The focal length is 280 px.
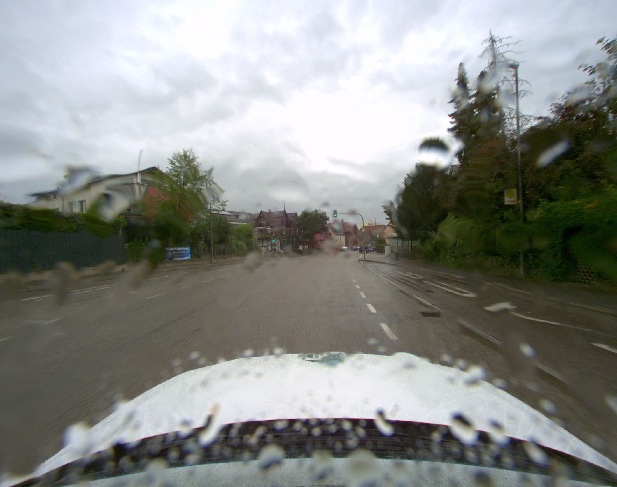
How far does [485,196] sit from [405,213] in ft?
35.7

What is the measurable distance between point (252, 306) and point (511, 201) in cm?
1051

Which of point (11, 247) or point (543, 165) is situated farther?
point (11, 247)

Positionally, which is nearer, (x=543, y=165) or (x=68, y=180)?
(x=543, y=165)

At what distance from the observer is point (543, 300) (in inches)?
285

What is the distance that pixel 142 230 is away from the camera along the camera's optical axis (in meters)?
20.1

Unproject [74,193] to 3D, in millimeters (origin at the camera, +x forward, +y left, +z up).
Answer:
(30734, 24730, 5168)

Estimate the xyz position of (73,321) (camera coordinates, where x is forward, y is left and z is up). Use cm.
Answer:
(610, 496, -162)

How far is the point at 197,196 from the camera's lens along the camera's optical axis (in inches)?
991

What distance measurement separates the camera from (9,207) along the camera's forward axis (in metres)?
11.1

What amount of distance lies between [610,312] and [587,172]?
6730 mm

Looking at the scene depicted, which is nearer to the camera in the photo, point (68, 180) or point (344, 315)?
point (344, 315)

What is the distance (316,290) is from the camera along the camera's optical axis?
10.4 metres

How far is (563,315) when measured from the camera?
5.67 m

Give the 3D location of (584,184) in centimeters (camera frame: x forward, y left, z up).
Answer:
(912, -913, 194)

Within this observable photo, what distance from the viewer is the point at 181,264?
71.5 feet

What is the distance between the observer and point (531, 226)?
985 cm

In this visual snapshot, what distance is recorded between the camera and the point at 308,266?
23.3 metres

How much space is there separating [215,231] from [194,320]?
25.2m

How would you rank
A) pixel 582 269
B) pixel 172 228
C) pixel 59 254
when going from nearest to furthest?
pixel 582 269, pixel 59 254, pixel 172 228

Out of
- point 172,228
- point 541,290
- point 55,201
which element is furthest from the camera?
point 55,201

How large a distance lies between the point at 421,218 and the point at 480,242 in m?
7.79

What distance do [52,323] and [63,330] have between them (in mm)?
927
